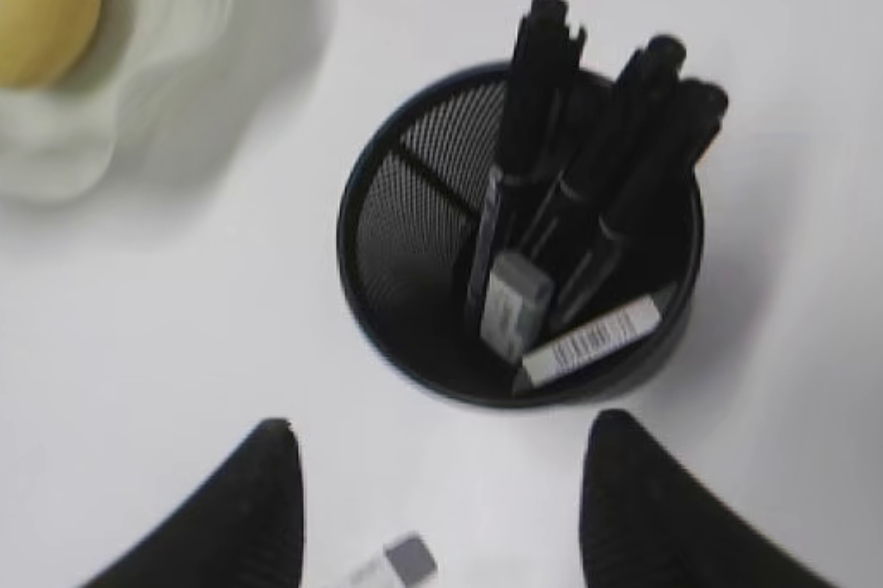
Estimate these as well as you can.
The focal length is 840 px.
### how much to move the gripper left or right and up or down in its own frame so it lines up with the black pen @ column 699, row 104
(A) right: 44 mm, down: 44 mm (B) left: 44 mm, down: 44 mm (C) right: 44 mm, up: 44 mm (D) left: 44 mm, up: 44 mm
C

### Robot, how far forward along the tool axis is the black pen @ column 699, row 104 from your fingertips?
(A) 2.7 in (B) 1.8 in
B

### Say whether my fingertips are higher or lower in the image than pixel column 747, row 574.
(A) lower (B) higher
B

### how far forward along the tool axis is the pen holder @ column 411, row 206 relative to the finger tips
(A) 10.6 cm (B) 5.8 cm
A

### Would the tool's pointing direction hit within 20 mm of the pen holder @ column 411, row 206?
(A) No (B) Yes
B

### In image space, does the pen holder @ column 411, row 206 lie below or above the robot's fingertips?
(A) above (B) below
A

